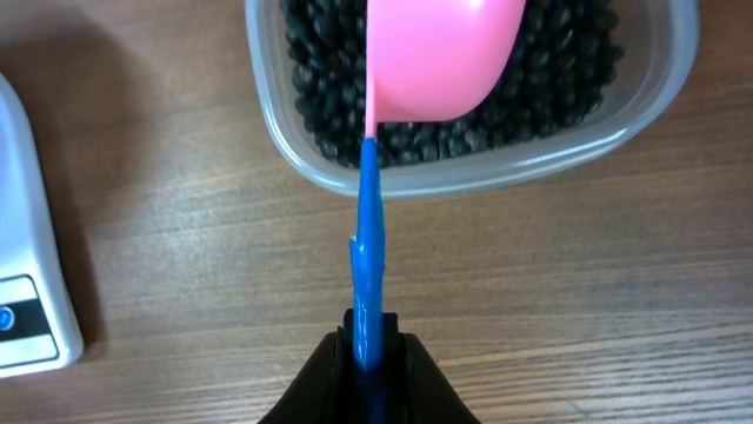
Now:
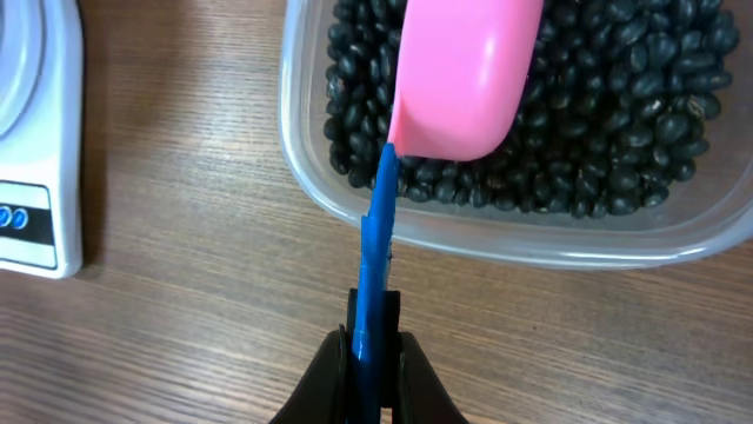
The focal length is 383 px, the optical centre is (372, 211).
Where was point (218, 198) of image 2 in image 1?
[210, 234]
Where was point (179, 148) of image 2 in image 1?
[157, 199]
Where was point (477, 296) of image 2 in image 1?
[476, 244]
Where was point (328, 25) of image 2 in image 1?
[284, 32]
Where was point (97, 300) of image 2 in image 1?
[108, 378]
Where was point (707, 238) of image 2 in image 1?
[644, 111]
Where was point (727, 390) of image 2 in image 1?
[698, 251]
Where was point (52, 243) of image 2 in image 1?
[48, 330]
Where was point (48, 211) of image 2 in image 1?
[36, 299]
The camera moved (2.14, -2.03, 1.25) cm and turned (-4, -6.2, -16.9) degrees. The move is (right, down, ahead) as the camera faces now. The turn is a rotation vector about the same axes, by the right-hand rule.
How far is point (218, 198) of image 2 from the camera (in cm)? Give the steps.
Match in image 1: (210, 234)
Lens distortion: small
Corrected for the turn = (210, 234) rotated by (4, 6.2, 16.9) degrees = (260, 167)
Disparity in x = 260 − 218 = 42 px
Pixels from centre = 260 − 372 = -112 px
Depth = (focal length × move right − pixels from centre × move ahead) ÷ disparity = (383 × 2.14 − (-112) × 1.25) ÷ 42 = (819.62 − (-140)) ÷ 42 = 959.62 ÷ 42 = 22.8 cm
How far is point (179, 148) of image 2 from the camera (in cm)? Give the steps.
Match in image 1: (157, 199)
Lens distortion: small
Corrected for the turn = (157, 199) rotated by (4, 6.2, 16.9) degrees = (222, 120)
Disparity in x = 222 − 179 = 43 px
Pixels from centre = 222 − 372 = -150 px
Depth = (focal length × move right − pixels from centre × move ahead) ÷ disparity = (383 × 2.14 − (-150) × 1.25) ÷ 43 = (819.62 − (-187.5)) ÷ 43 = 1007.12 ÷ 43 = 23.4 cm
